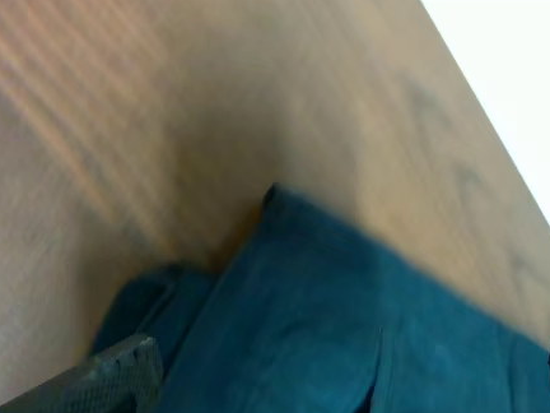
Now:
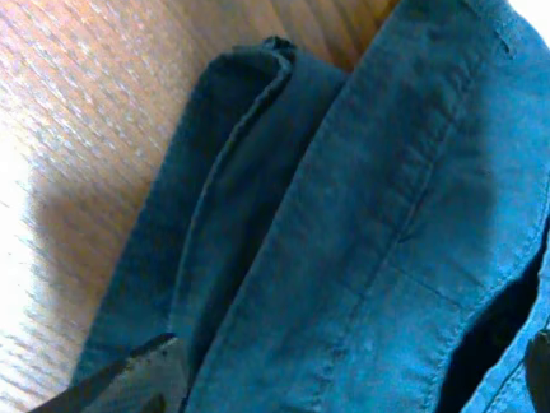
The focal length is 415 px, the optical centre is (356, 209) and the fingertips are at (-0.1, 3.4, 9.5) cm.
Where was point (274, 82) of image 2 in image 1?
[164, 295]
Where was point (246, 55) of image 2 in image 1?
[146, 280]
